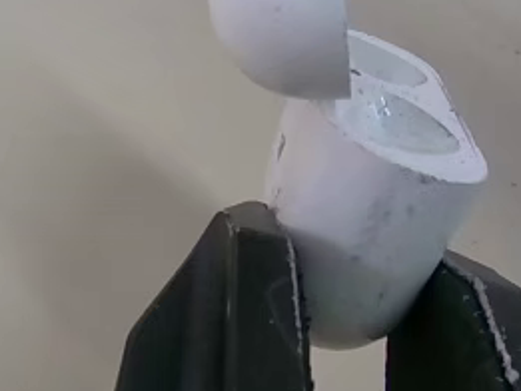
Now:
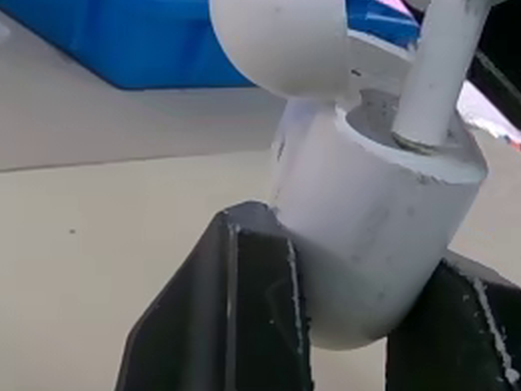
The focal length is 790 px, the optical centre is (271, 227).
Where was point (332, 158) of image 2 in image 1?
moved
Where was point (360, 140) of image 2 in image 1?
moved
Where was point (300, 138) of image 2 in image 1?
moved
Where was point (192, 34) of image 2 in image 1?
out of view
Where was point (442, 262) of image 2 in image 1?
on the gripper
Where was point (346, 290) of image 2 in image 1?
on the gripper
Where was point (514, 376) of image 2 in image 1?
on the gripper
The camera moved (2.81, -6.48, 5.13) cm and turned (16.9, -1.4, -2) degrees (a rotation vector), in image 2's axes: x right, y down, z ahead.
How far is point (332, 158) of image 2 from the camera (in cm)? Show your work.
Match in image 1: it moved, so can't triangulate
Depth by eye ~ 7.8 cm
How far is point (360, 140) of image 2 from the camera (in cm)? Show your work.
Match in image 1: it moved, so can't triangulate
Depth by eye ~ 7.6 cm
